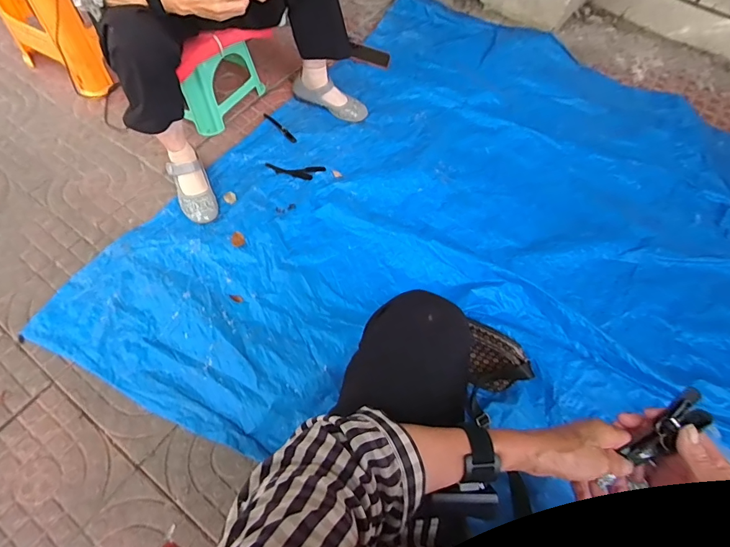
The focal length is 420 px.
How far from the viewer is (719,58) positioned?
1.33m

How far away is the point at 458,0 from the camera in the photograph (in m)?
1.48

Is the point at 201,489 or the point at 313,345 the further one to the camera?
the point at 313,345

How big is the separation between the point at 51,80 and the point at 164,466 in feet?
3.99

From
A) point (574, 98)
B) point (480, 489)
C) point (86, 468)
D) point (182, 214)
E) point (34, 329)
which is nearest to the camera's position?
point (480, 489)

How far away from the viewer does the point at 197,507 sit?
2.422ft

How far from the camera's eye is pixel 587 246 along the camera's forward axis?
3.490ft

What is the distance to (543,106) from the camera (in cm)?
127.3

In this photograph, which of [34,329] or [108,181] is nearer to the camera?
[34,329]

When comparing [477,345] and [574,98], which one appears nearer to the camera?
[477,345]

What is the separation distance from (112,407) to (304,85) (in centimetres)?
91.9

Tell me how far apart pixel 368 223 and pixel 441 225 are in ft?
0.62

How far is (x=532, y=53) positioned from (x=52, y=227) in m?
1.46

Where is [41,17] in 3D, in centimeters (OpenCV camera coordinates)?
(-83.2, -65.8, 102.3)

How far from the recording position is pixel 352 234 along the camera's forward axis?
103.6 centimetres

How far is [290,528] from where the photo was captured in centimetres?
24.0

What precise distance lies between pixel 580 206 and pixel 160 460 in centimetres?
113.9

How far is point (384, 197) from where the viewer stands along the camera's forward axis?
1.11 metres

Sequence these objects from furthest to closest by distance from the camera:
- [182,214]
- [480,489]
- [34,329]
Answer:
[182,214]
[34,329]
[480,489]

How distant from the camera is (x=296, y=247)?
39.45 inches

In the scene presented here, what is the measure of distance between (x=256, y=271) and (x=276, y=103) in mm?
534

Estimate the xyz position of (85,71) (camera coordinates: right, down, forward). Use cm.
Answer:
(-78.5, -56.6, 112.4)

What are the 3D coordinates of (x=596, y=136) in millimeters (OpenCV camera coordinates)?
(650, -386, 1227)
